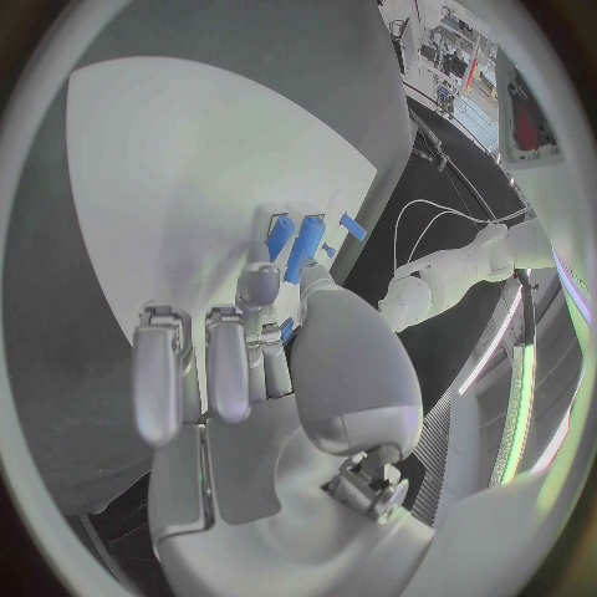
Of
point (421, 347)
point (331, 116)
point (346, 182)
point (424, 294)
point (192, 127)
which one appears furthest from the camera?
point (421, 347)

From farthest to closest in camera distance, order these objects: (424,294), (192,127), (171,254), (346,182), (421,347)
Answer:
1. (421,347)
2. (424,294)
3. (346,182)
4. (171,254)
5. (192,127)

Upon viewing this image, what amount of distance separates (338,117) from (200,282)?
0.575ft

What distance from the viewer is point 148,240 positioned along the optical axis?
69 mm

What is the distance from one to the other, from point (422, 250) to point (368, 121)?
615 mm

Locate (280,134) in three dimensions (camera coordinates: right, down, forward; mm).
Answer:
(-8, -90, 95)

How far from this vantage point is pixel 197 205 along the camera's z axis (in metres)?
0.08

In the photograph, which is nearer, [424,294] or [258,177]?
[258,177]

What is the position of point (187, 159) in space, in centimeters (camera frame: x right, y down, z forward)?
(-5.3, -5.5, 6.3)

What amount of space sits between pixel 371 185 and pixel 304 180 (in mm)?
242

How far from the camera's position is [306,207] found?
0.17m

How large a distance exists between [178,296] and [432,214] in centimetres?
82.9

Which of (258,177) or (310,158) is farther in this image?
(310,158)

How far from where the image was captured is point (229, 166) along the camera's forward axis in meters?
0.08

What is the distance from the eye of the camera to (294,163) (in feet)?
0.39

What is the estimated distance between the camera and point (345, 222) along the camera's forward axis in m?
0.25

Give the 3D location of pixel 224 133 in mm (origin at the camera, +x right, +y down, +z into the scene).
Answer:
(-37, -71, 69)

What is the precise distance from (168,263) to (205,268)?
3.0cm

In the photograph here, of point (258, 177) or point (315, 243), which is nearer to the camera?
point (258, 177)

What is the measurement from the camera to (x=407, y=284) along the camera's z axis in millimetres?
315

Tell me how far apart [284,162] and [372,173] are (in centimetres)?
24.3

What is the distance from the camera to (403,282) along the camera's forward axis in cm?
32.4

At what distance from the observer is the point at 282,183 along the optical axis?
0.12m
